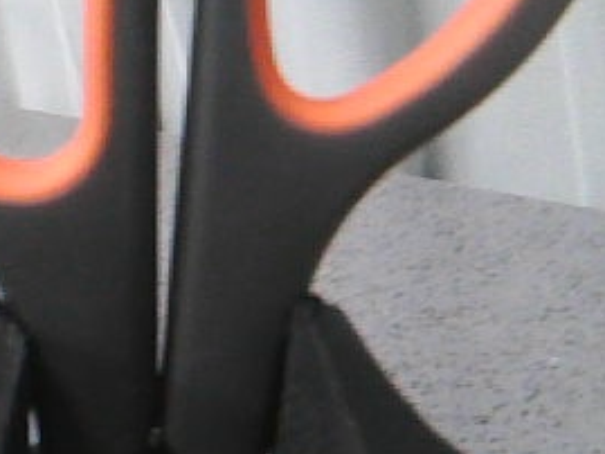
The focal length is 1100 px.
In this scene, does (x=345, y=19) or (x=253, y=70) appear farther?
(x=345, y=19)

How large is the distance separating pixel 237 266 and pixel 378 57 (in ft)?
1.358

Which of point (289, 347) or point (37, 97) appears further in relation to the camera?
point (37, 97)

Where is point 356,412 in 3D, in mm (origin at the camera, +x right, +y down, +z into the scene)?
(4, 15, 93)

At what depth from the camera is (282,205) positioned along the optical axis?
0.403 feet

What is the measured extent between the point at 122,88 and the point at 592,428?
0.825 feet

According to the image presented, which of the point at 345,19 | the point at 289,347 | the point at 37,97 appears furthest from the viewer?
the point at 37,97

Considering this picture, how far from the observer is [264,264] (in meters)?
0.122

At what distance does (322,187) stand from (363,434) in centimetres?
4.0

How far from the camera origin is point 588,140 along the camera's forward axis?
0.457 m

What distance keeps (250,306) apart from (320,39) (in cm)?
41.8

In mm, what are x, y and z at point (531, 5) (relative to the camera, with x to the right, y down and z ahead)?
(25, -25, 125)

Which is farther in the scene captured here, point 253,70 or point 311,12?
point 311,12

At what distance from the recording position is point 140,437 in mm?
123

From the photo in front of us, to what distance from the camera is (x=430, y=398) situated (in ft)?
1.178

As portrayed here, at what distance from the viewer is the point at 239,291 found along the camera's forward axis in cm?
12.1

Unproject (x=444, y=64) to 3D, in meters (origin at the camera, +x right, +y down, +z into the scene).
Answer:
(0.016, -0.018, 0.124)

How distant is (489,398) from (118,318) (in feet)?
0.821

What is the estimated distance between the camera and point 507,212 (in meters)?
0.477

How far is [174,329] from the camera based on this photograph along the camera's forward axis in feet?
0.402

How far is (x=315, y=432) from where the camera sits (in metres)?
0.093

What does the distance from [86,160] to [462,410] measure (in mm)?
253

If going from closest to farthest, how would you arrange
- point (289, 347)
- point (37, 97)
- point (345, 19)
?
point (289, 347) → point (345, 19) → point (37, 97)
